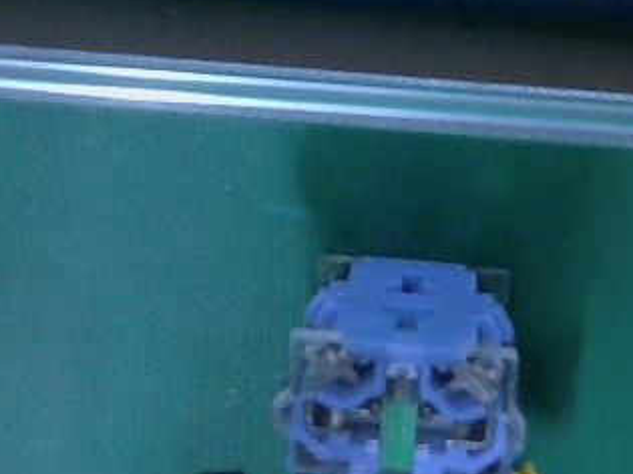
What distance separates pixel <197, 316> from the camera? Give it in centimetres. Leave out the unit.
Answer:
17.1
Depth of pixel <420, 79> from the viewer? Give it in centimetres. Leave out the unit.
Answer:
16.4
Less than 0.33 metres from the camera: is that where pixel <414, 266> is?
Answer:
yes
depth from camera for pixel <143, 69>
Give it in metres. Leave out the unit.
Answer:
0.163
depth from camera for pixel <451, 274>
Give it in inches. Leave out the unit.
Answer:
6.2
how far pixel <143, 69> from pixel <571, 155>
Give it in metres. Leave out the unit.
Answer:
0.075
